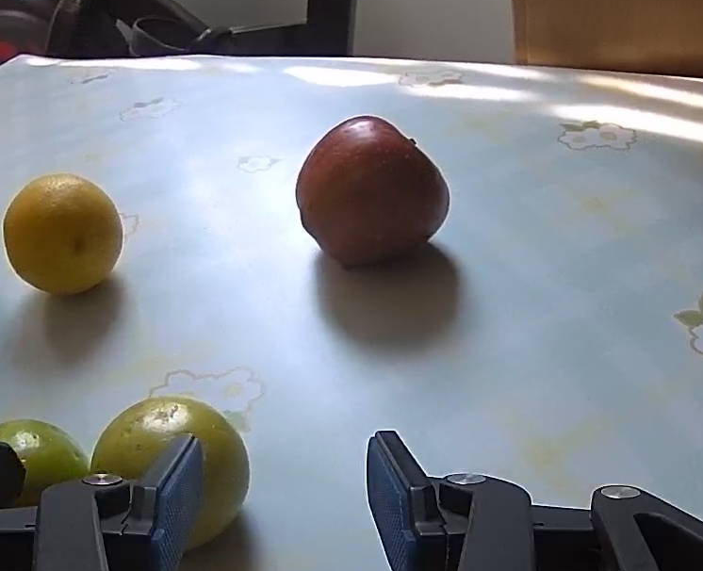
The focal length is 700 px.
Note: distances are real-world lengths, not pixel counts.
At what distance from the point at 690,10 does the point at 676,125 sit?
0.138 m

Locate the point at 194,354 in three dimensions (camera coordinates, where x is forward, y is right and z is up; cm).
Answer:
(27.4, -6.2, -2.8)

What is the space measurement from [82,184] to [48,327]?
0.067 metres

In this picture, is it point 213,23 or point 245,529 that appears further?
point 213,23

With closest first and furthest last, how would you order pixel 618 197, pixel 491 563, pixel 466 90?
pixel 491 563
pixel 618 197
pixel 466 90

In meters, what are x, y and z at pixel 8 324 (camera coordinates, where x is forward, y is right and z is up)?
(0.303, -0.161, -0.019)

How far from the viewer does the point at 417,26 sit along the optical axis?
3.741 feet

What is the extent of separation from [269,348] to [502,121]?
0.709 ft

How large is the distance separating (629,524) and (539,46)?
1.598 ft

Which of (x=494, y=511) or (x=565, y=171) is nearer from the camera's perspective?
(x=494, y=511)

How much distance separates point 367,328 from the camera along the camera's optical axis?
10.79 inches

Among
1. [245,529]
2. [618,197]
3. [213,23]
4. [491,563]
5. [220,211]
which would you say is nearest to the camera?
[491,563]

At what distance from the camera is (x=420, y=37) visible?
1150 millimetres

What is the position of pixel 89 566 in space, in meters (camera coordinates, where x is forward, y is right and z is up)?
(0.071, -0.029, -0.032)

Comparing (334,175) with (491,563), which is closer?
(491,563)

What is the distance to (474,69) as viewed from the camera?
18.53 inches

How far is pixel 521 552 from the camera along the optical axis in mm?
78

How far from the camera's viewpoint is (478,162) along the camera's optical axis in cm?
36.4

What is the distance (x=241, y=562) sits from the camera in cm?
19.7

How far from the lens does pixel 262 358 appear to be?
0.879 feet

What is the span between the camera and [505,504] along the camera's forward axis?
93mm

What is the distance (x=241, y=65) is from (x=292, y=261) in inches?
11.02

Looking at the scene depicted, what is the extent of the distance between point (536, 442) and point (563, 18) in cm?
37.8
